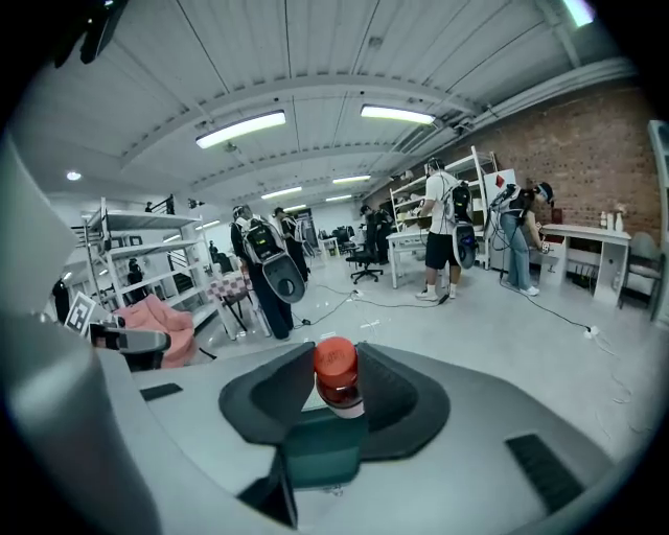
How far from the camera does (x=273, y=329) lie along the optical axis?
1573 mm

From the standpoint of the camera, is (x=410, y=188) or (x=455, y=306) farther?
(x=410, y=188)

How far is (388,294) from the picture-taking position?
222.7 centimetres

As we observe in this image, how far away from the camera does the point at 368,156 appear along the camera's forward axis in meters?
3.762

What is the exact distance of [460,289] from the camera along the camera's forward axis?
1.809 m

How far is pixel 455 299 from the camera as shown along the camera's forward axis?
165.1 cm

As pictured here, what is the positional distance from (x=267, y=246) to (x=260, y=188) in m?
4.030

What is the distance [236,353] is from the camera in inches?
58.26

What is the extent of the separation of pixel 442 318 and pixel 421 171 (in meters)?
4.222

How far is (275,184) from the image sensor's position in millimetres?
4362

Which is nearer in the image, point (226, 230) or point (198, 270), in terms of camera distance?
point (198, 270)

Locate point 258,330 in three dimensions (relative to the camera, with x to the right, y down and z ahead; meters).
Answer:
(-1.037, 0.873, 1.918)

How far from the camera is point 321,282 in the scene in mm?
3364

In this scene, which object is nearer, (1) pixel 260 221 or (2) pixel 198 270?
(1) pixel 260 221

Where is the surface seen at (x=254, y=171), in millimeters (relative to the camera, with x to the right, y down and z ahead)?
(-1900, -2201, 3141)

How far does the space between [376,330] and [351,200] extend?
4.618 metres

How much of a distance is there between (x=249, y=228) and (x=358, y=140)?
3354mm
